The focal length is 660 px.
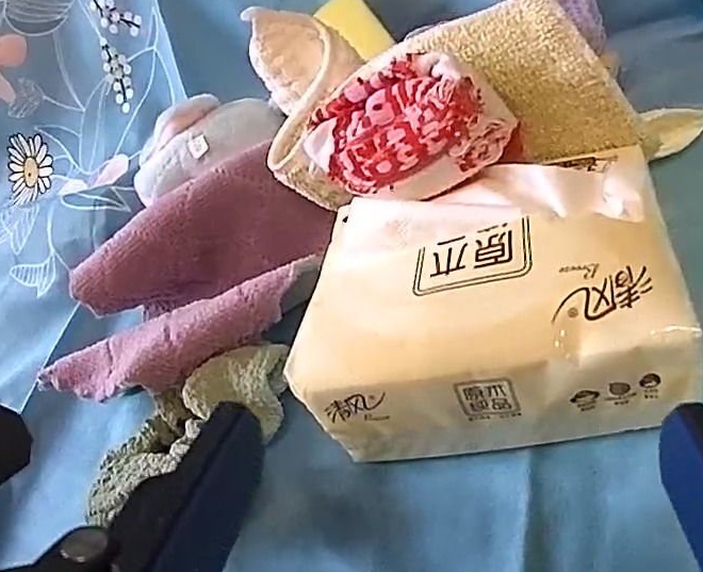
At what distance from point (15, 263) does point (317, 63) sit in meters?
0.255

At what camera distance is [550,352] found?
17.0 centimetres

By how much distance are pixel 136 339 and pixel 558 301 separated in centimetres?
16.6

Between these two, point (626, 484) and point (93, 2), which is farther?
point (93, 2)

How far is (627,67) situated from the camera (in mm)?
318

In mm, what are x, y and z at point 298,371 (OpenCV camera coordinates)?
(-17, 26, 200)

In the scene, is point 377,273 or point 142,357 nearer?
point 377,273

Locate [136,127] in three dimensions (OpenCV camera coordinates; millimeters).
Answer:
(-169, -118, 477)

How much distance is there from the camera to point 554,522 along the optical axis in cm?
18.6

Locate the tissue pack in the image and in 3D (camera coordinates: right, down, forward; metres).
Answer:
(497, 314), at (0.040, 0.008, 0.178)

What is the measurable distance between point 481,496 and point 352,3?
27.8 centimetres

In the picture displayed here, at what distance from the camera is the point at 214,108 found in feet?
0.964

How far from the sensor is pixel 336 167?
228 mm

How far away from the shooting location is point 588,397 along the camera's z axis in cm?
17.7

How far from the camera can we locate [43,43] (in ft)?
1.544

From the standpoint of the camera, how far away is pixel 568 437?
7.65 inches

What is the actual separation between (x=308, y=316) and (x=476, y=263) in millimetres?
59

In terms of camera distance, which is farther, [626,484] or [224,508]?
[626,484]
